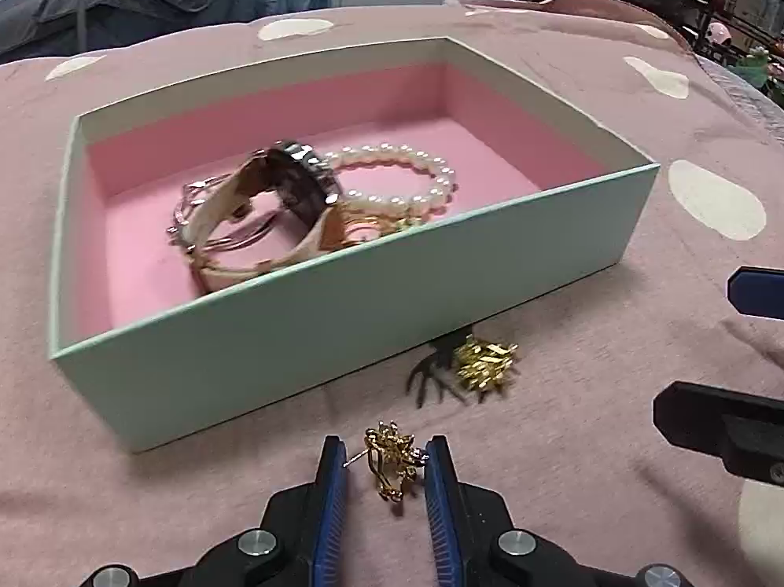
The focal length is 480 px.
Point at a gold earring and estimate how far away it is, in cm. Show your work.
Location: (394, 465)
Edge pixels: (363, 440), (416, 481)
Apparent span = √((416 - 363)² + (481 - 440)²) = 67 px
Real span ≈ 1.8 cm
Distance = focal length × real span / apparent span = 480 × 1.8 / 67 = 12.9 cm
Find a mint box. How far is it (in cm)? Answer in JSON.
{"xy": [353, 322], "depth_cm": 13.0}
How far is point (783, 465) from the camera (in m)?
0.073
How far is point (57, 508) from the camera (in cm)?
10.2
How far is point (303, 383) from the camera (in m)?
0.138
